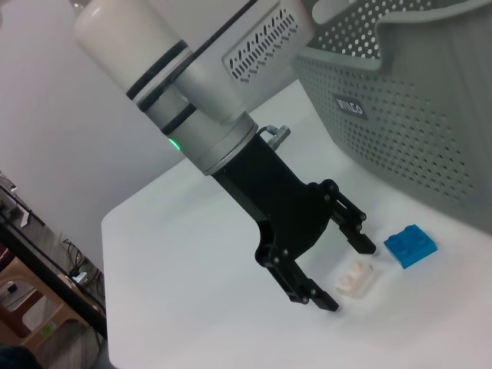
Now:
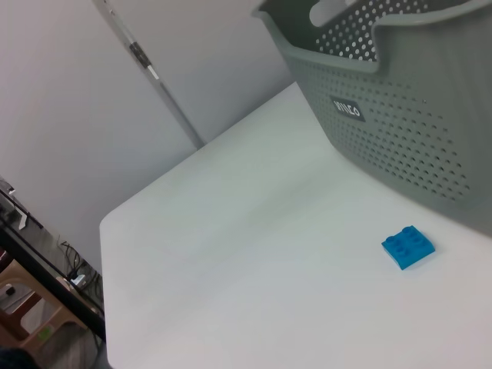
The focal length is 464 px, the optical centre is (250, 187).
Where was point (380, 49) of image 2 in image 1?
[382, 47]
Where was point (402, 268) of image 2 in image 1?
[404, 267]
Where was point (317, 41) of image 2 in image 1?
[320, 38]
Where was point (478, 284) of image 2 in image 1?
[481, 283]
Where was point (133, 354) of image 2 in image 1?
[134, 351]
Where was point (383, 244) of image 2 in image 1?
[385, 243]
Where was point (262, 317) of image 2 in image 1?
[263, 316]
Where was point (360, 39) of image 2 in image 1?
[362, 37]
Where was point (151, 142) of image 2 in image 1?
[153, 140]
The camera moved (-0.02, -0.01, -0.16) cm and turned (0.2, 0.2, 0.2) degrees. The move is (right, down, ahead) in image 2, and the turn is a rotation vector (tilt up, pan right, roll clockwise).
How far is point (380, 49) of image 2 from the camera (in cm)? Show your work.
In image 1: (382, 47)
Lens distortion: small
With the camera's turn undone = (382, 47) rotated by (-0.2, -0.2, -0.2) degrees = (380, 48)
Parallax in y = 48 − 49 = -1 px, too small to triangulate
Depth ≈ 29.1 cm
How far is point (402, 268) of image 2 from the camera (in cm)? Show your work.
In image 1: (404, 267)
Lens distortion: small
With the camera's turn undone = (404, 267) rotated by (-0.2, -0.2, -0.2) degrees = (403, 268)
Parallax in x = 403 − 402 = 1 px, too small to triangulate
Depth ≈ 38.0 cm
